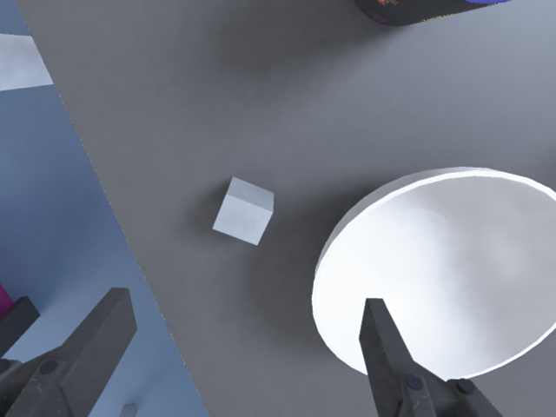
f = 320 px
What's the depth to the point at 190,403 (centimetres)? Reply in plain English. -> The depth is 160.3 centimetres.
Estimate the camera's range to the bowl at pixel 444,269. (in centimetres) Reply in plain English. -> I'd say 29.1 centimetres.
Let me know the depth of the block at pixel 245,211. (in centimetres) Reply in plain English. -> Close to 23.3 centimetres.
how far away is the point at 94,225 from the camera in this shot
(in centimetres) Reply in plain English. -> Roughly 116.8 centimetres.
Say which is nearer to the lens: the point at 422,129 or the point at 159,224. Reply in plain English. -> Closer: the point at 422,129
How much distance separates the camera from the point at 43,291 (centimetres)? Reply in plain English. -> It's roughly 130.3 centimetres from the lens.
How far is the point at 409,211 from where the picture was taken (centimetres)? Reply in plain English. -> Around 26.7 centimetres.
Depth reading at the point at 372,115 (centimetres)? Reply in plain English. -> Close to 23.8 centimetres.
